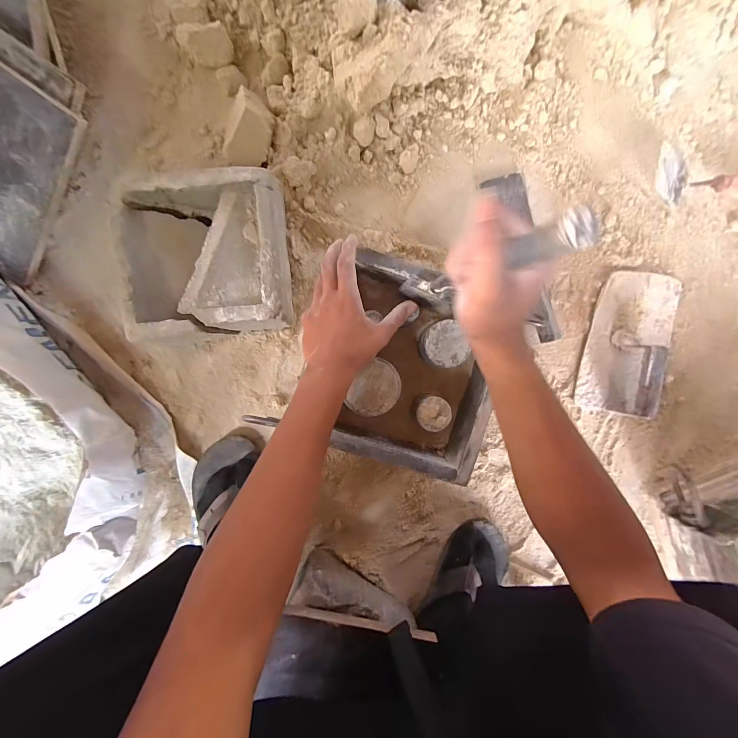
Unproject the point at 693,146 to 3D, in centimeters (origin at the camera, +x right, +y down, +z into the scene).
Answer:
(52.2, -35.8, 54.3)

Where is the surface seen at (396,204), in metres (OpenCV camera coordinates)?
(0.042, -0.254, 0.520)

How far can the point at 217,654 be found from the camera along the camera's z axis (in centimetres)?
19.8

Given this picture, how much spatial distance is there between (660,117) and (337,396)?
0.673 m

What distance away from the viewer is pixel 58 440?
1.442 ft

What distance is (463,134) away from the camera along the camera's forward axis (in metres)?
0.516

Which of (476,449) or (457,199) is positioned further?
(457,199)

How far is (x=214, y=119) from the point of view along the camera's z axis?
0.498m

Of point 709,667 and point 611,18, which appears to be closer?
point 709,667

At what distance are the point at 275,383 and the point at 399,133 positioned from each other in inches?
16.32

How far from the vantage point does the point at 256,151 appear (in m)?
0.472

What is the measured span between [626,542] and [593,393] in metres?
0.316

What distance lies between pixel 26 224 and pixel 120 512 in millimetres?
412

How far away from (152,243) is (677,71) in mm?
824

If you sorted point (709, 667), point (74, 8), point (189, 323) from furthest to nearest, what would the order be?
point (74, 8)
point (189, 323)
point (709, 667)

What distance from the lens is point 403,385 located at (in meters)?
0.501

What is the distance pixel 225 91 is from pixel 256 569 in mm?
615

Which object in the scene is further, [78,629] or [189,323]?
[189,323]

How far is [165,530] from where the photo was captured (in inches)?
21.09

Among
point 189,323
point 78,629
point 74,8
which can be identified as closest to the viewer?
point 78,629

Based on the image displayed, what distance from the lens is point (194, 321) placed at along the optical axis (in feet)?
1.398

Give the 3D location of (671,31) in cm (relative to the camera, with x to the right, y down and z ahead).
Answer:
(46.0, -51.3, 51.4)

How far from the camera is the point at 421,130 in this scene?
512 mm
